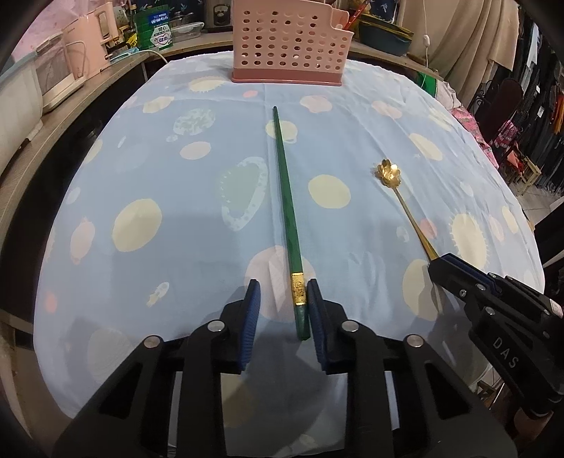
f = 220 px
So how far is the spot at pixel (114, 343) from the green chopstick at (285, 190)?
0.168 m
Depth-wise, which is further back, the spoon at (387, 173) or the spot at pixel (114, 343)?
The spoon at (387, 173)
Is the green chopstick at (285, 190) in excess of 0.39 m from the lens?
No
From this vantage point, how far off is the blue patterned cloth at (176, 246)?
0.134 m
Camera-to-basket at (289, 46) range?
0.234 m
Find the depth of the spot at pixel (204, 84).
0.264 m
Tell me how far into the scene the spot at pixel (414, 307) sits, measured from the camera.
0.122 m
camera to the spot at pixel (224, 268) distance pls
0.130 m
